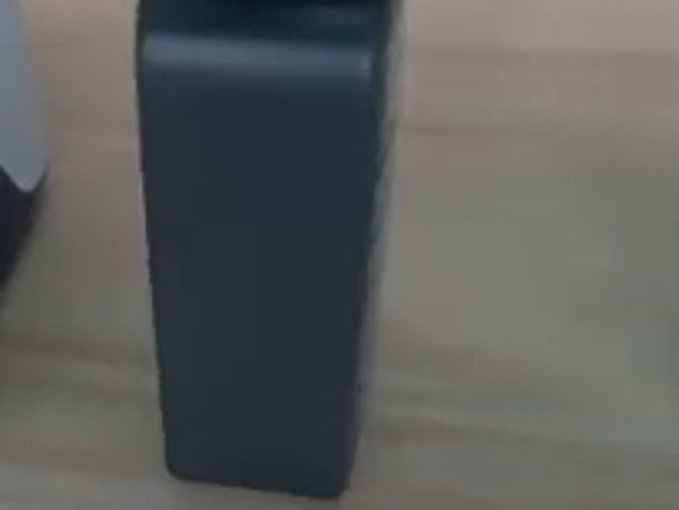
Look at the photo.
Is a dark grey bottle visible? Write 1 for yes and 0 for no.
1
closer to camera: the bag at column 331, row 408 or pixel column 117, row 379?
not visible
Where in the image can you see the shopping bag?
not in this picture
